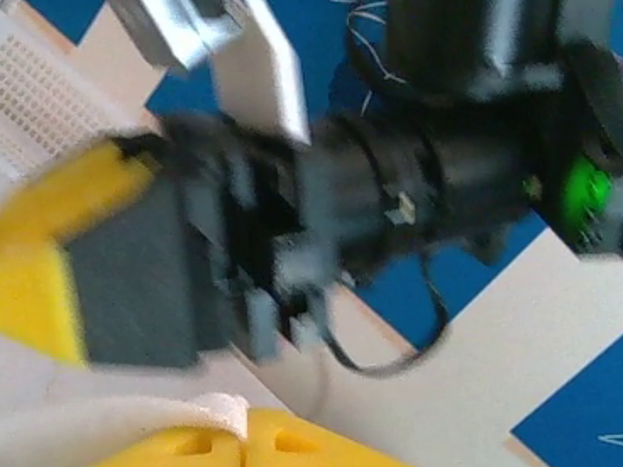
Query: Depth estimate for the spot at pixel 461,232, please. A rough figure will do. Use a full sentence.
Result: The z-distance from the camera to the spot at pixel 461,232 is 238 mm.
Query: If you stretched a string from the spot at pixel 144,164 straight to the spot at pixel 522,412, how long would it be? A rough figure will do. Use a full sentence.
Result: From the spot at pixel 144,164 to the spot at pixel 522,412 it is 640 mm.
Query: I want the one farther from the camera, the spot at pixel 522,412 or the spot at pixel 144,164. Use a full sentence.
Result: Comparing the spot at pixel 144,164 and the spot at pixel 522,412, the more distant object is the spot at pixel 522,412.
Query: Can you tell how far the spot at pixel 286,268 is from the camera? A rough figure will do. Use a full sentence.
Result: Relative to the camera, the spot at pixel 286,268 sits at a depth of 181 mm.
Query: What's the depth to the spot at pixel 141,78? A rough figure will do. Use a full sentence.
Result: From where the picture was taken, the spot at pixel 141,78 is about 748 mm away.
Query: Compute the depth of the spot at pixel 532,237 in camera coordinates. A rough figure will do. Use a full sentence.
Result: Relative to the camera, the spot at pixel 532,237 sits at a depth of 689 mm.
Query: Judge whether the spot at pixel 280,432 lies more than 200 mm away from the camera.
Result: nope
